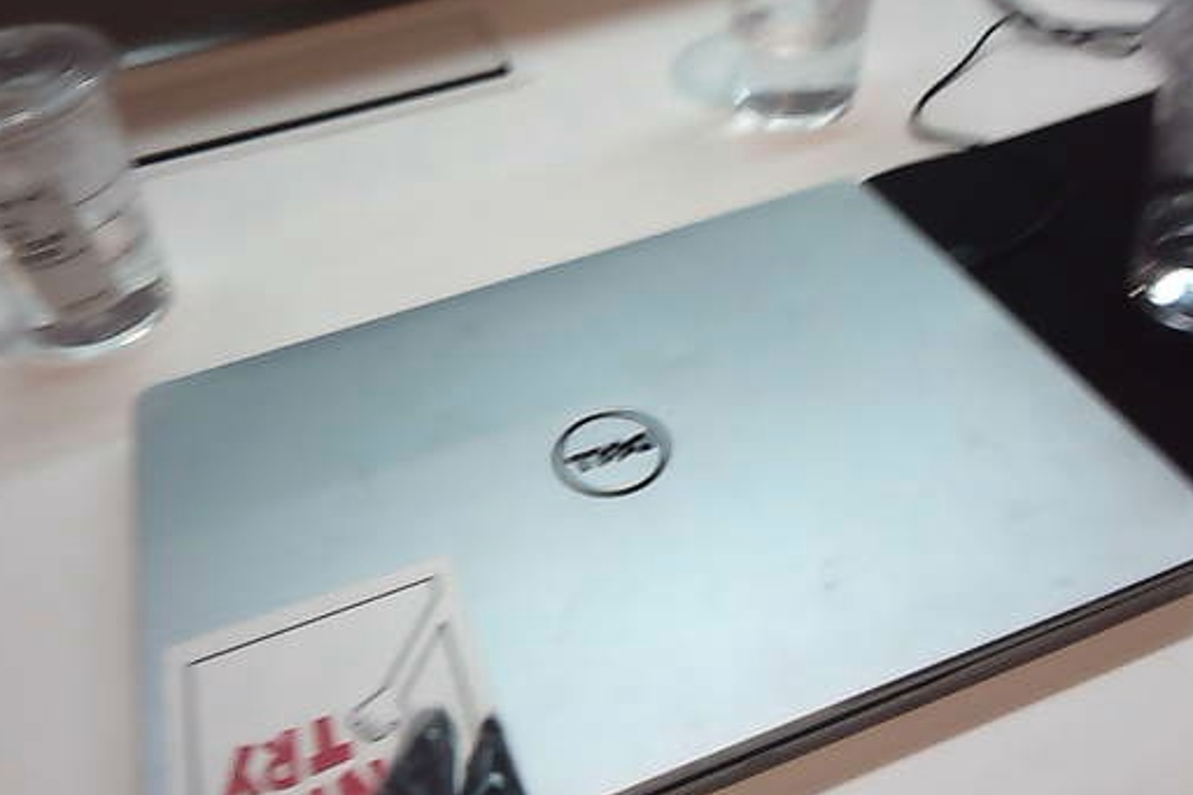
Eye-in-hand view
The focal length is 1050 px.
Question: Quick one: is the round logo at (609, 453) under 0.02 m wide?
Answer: No

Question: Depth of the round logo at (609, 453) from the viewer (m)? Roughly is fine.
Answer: Approx. 0.37 m

